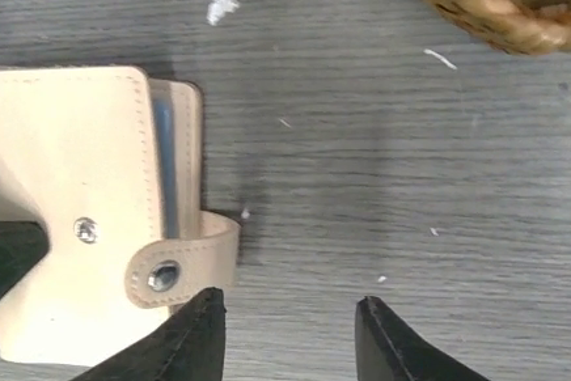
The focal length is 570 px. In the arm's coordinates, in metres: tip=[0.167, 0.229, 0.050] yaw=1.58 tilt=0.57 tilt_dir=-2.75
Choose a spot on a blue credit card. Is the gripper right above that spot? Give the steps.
Blue credit card: at (164, 115)
Where the gripper would land: (321, 253)
Gap right in the image ≈ -0.046 m
Gap up in the image ≈ 0.045 m
Image right, in the arm's axes = (cos(yaw), sin(yaw)) = (cos(1.58), sin(1.58)) = (-0.009, 1.000)
Image up, in the arm's axes = (-sin(yaw), cos(yaw)) = (-1.000, -0.009)
Move = gap right × image right + gap up × image up = -0.046 × (-0.009, 1.000) + 0.045 × (-1.000, -0.009) = (-0.045, -0.046) m
Goal = tip + move = (0.167, 0.229) + (-0.045, -0.046) = (0.122, 0.183) m
Length of the move = √((-0.045)² + (-0.046)²) = 0.064 m
Lined up (within 0.02 m)? 0.064 ≥ 0.02, so no
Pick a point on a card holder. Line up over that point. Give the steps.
Card holder: at (63, 157)
Where the gripper would land: (321, 253)
Gap right in the image ≈ -0.076 m
Gap up in the image ≈ 0.033 m
Image right, in the arm's axes = (cos(yaw), sin(yaw)) = (cos(1.58), sin(1.58)) = (-0.009, 1.000)
Image up, in the arm's axes = (-sin(yaw), cos(yaw)) = (-1.000, -0.009)
Move = gap right × image right + gap up × image up = -0.076 × (-0.009, 1.000) + 0.033 × (-1.000, -0.009) = (-0.032, -0.076) m
Goal = tip + move = (0.167, 0.229) + (-0.032, -0.076) = (0.135, 0.153) m
Length of the move = √((-0.032)² + (-0.076)²) = 0.082 m
Lined up before the move (within 0.02 m)? 0.082 ≥ 0.02, so no
